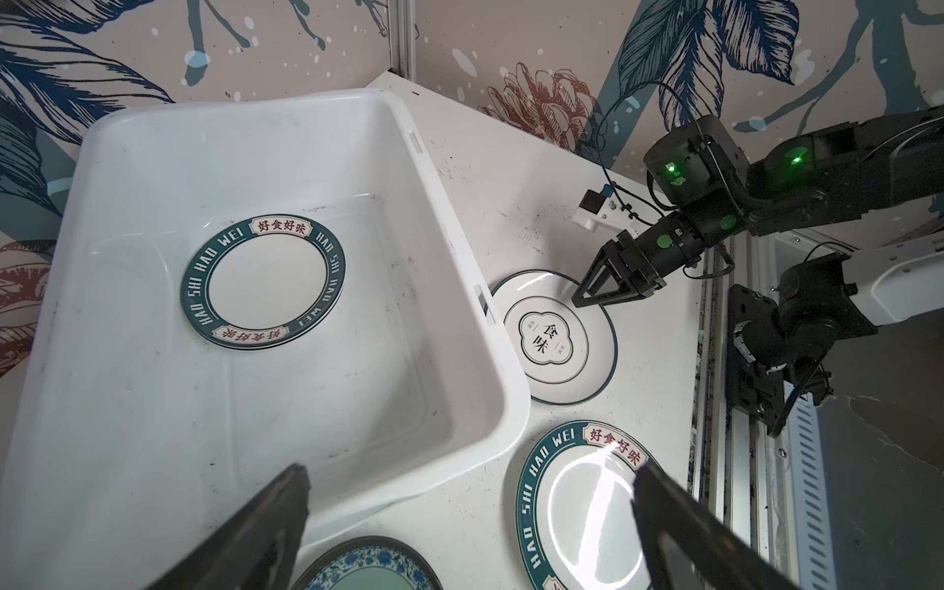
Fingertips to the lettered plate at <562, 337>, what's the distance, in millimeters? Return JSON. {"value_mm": 378}
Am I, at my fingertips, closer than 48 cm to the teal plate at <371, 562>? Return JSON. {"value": true}
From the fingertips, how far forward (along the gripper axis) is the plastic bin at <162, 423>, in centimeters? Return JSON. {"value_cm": 16.4}
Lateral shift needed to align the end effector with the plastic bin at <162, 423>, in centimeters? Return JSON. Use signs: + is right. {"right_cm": -28.1}
